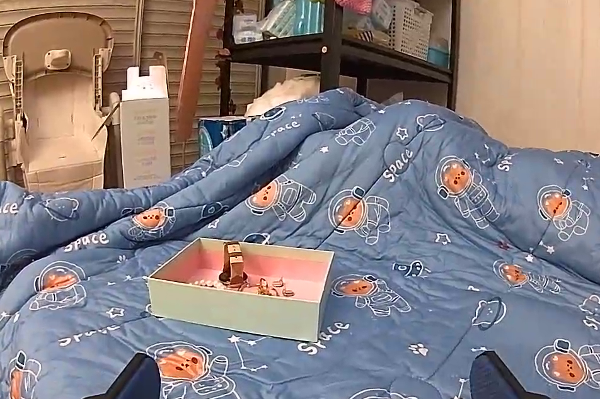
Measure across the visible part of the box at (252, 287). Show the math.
Actual size ≈ 21.9 cm
Edge pixels: (152, 274), (324, 297)
Size in pixels = √((324 - 152)² + (297 - 274)²) = 174 px
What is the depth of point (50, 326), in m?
0.351
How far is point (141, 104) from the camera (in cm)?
76.6
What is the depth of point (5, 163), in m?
1.101
